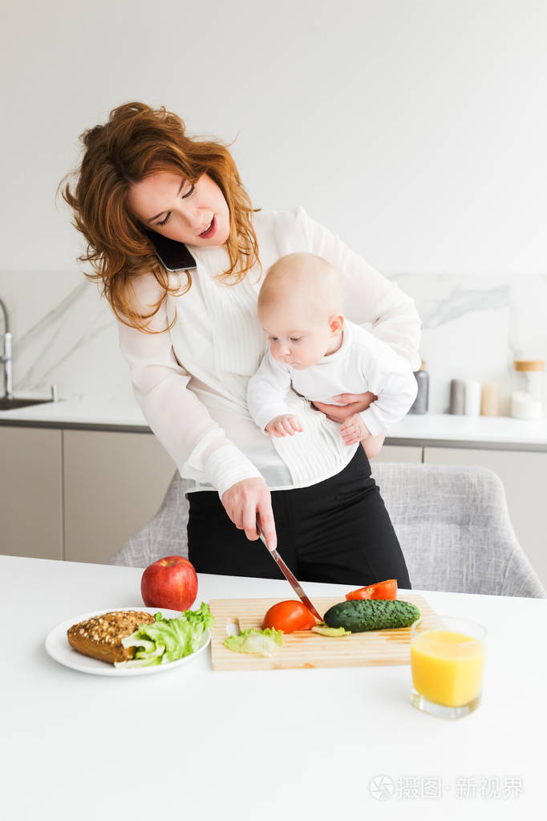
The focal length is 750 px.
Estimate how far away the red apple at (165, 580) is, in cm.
120.6
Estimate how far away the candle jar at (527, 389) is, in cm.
317.6
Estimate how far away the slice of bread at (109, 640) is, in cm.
103.2
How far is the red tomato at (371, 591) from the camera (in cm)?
123.1
